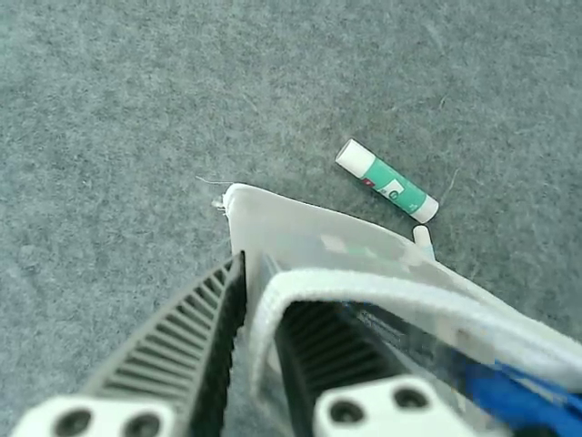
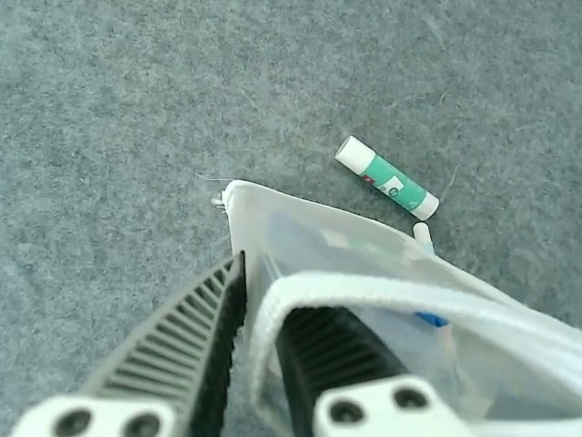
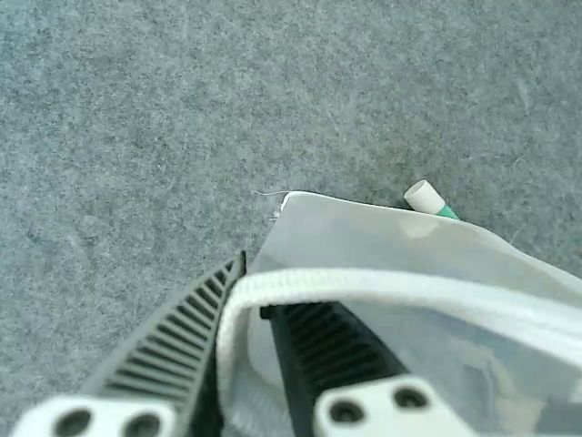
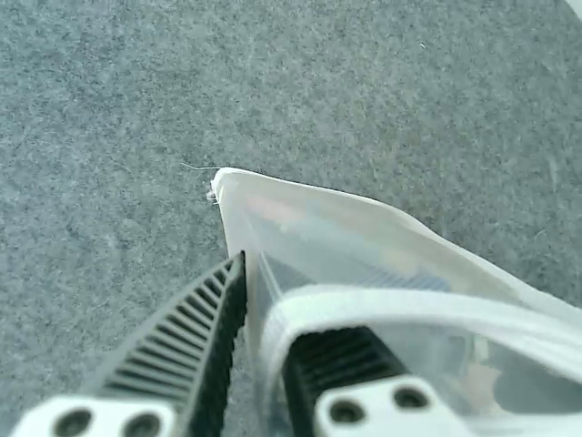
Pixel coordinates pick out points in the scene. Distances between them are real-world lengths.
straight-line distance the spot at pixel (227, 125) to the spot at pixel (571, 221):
27.4 centimeters
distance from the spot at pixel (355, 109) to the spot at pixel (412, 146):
5.0 centimeters
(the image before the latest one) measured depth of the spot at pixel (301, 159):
26.7 centimeters
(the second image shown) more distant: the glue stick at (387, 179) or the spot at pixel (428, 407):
the glue stick at (387, 179)
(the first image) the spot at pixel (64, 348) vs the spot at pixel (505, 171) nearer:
the spot at pixel (64, 348)
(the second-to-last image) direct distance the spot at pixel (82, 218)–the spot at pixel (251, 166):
10.6 centimeters
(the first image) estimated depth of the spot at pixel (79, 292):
25.3 centimeters
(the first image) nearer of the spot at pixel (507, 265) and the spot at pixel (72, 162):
the spot at pixel (72, 162)
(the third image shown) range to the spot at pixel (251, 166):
26.3 centimeters
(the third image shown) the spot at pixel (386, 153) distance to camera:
27.5 centimeters
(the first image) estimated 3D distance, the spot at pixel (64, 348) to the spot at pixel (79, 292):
3.4 centimeters
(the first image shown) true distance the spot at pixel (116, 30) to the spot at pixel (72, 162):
8.9 centimeters
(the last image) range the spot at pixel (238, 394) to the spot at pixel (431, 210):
18.1 centimeters
